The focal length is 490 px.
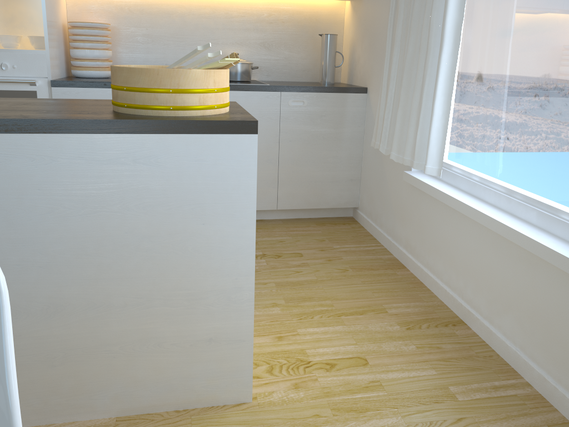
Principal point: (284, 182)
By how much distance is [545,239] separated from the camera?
1714mm

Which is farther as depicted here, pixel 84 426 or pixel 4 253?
pixel 84 426

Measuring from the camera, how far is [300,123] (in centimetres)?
331

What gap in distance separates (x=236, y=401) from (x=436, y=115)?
150 centimetres

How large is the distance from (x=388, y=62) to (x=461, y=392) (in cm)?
181

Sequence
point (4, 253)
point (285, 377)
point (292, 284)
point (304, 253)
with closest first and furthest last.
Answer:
point (4, 253), point (285, 377), point (292, 284), point (304, 253)

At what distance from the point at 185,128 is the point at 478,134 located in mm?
1464

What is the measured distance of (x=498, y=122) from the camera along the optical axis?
212 cm

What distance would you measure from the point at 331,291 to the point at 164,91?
1.44 m

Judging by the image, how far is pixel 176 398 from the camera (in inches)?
62.9

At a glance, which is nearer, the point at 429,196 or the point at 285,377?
the point at 285,377

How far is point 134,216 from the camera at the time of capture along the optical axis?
142 cm

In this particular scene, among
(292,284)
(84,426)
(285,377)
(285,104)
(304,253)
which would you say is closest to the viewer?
(84,426)

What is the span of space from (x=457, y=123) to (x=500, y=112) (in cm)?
34

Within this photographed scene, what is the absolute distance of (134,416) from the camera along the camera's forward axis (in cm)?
157

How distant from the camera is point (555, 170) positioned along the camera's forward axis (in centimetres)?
180

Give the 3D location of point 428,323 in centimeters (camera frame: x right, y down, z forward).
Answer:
(64, 63, 220)

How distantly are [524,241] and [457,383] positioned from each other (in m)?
0.57

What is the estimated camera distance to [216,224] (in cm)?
148

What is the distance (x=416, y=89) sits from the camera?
241 cm

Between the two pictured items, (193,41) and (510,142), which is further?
(193,41)

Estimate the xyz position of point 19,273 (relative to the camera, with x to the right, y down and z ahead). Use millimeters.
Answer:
(-753, 257, 1395)

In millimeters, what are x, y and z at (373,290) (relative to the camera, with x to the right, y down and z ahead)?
(450, 548, 2495)
